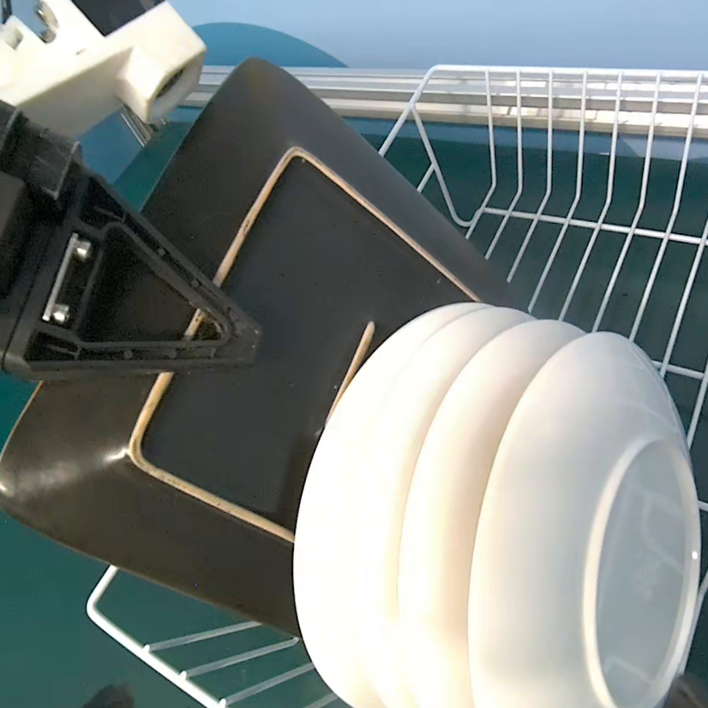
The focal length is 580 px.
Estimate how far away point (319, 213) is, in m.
0.25
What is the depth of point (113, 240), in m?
0.19
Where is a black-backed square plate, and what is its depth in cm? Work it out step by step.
Location: (272, 266)
Endpoints: (126, 571), (380, 158)
Apparent size = sqrt((380 - 126)**2 + (571 - 158)**2) = 485 px
True size ~ 20.1 cm
Distance = focal length * true size / apparent size = 580 * 20.1 / 485 = 24.0 cm
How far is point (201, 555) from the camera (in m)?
0.22
